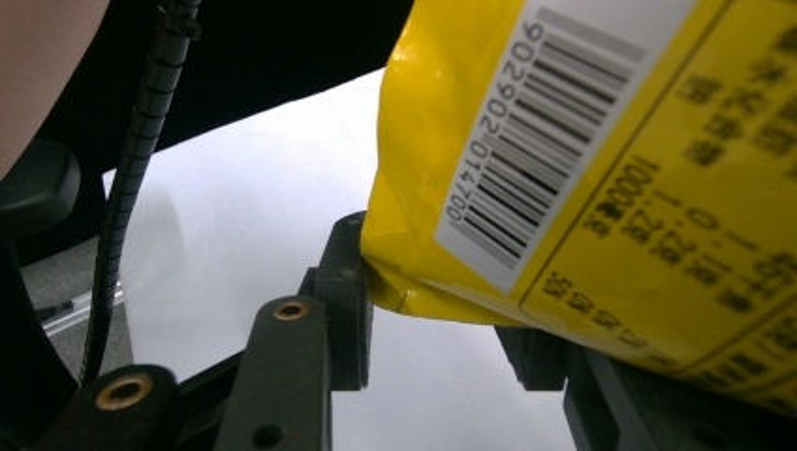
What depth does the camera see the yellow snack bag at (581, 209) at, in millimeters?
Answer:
51 millimeters
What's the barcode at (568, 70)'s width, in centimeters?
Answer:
1.5 centimeters
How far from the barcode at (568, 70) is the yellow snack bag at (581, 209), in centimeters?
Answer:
1.7 centimeters
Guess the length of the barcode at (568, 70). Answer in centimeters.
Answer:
3.7 centimeters
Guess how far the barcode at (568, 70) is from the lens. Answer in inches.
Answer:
1.8 inches
